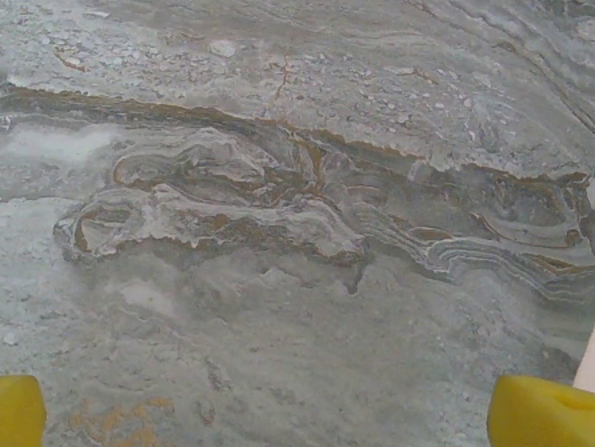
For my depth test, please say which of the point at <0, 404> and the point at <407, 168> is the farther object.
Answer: The point at <407, 168>
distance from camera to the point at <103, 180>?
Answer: 18 cm
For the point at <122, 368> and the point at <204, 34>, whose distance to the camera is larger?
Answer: The point at <204, 34>
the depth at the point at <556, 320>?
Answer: 20 cm
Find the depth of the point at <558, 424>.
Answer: 8 cm
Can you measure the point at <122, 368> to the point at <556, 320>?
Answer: 15 cm
